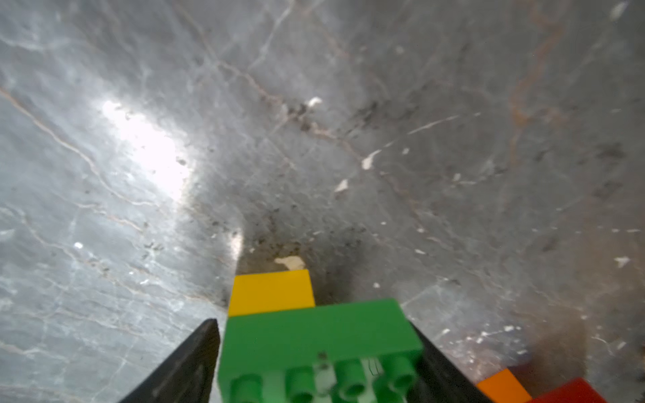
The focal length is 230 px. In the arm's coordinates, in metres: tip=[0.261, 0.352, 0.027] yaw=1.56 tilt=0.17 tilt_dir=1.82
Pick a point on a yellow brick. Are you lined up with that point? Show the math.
Yellow brick: pixel (272, 293)
Where the gripper would land: (307, 299)
Gap right in the image ≈ -0.015 m
Gap up in the image ≈ 0.023 m
Image right, in the arm's axes = (cos(yaw), sin(yaw)) = (cos(1.56), sin(1.56)) = (0.011, 1.000)
Image up, in the arm's axes = (-sin(yaw), cos(yaw)) = (-1.000, 0.011)
Move = gap right × image right + gap up × image up = -0.015 × (0.011, 1.000) + 0.023 × (-1.000, 0.011) = (-0.023, -0.015) m
Goal = tip + move = (0.261, 0.352) + (-0.023, -0.015) = (0.238, 0.337) m
Length of the move = √((-0.023)² + (-0.015)²) = 0.027 m
Lined up (within 0.02 m)? 0.027 ≥ 0.02, so no
